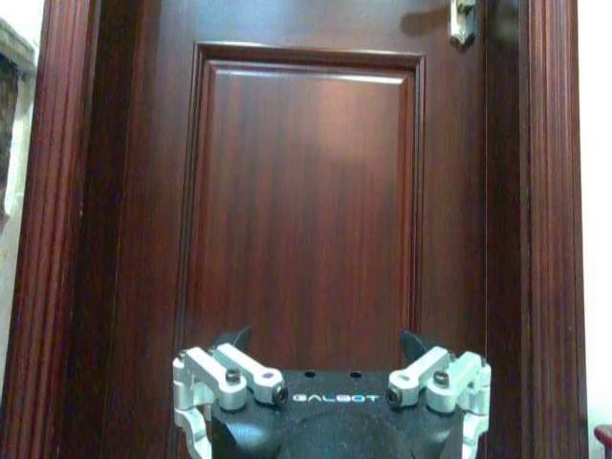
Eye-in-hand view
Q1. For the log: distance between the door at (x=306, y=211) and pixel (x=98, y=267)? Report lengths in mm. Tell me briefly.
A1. approx 360 mm

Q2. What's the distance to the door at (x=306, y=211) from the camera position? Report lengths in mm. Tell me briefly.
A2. That's 572 mm.

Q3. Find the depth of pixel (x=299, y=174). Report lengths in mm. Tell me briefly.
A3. 577 mm or so.

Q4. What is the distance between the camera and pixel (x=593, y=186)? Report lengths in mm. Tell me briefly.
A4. It's 467 mm away.

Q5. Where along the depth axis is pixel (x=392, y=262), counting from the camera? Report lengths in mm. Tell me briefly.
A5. It's roughly 561 mm from the lens.

